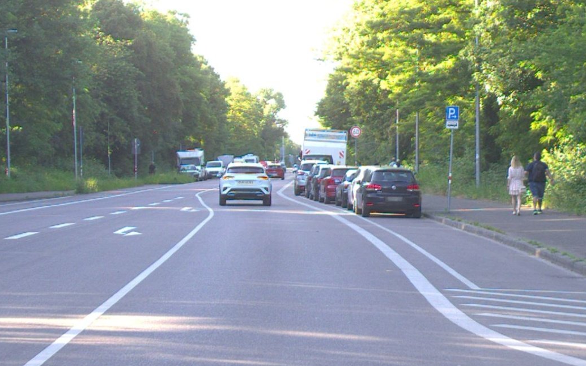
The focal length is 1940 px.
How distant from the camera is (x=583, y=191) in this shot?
57.8 m

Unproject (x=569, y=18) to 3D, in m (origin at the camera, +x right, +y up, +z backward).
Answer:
(9.05, 5.35, -63.55)

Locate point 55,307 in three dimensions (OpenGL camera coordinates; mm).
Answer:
(-2432, -1265, -19912)

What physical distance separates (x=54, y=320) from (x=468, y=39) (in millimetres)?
59102

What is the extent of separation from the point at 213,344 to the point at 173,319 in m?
2.54

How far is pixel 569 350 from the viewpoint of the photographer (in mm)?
16505

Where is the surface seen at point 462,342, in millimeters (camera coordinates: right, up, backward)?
(1486, -1388, -17001)

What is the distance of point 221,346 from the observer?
15.9m

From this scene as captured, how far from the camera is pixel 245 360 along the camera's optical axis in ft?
48.8

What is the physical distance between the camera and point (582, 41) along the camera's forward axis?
51.6 m

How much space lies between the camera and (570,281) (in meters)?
27.3

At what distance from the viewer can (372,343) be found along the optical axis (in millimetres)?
16426

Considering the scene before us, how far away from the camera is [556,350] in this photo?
53.9 ft

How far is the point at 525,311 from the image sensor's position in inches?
831
